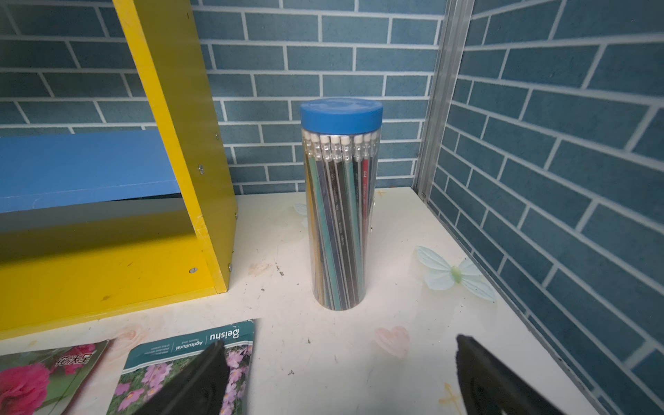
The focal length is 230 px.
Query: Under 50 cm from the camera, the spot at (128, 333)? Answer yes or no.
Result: Yes.
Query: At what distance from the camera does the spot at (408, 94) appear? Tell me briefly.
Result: I'd estimate 48.7 cm.
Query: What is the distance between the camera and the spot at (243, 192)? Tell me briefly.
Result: That's 54.5 cm.
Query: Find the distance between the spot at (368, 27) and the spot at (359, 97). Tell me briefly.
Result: Best guess: 10.6 cm.
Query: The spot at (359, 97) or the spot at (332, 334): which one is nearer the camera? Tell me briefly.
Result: The spot at (332, 334) is closest.
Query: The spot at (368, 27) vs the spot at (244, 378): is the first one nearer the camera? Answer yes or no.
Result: No.
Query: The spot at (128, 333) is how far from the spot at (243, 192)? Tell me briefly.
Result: ~33.9 cm
